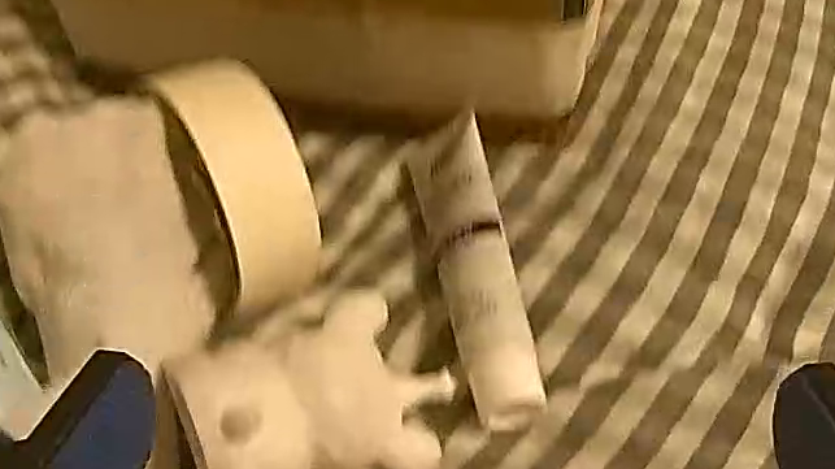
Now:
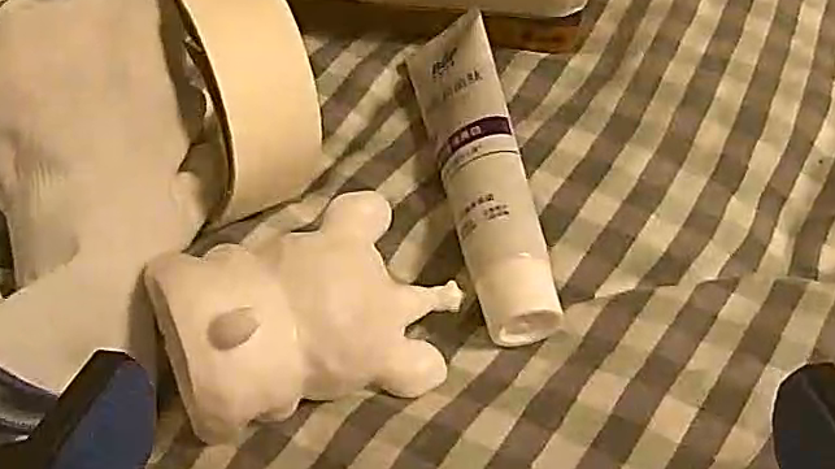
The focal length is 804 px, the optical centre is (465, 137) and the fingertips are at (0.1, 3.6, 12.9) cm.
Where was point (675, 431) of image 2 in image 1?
out of view
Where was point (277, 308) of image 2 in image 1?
[284, 401]
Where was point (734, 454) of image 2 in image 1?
out of view
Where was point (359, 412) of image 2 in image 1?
out of view
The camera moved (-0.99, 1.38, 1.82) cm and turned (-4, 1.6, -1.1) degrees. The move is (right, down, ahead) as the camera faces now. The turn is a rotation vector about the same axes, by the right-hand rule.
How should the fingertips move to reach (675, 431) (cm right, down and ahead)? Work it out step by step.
Match in image 1: out of view, so can't triangulate
Estimated depth ≈ 18.0 cm
Right of the camera ≈ 5.1 cm
Down from the camera ≈ 7.1 cm
Offset = (right, down, depth) - fingertips = (5.1, 7.1, 18.0) - (0.1, 3.6, 12.9) = (5.0, 3.5, 5.1) cm
Would closing now pinch that exact spot? no
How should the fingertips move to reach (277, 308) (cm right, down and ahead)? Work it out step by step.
Match in image 1: (284, 401)
Lens distortion: too large to triangulate
Estimated depth ≈ 18.2 cm
Right of the camera ≈ -4.4 cm
Down from the camera ≈ 4.0 cm
Offset = (right, down, depth) - fingertips = (-4.4, 4.0, 18.2) - (0.1, 3.6, 12.9) = (-4.5, 0.4, 5.3) cm
Would closing now pinch that exact spot? no
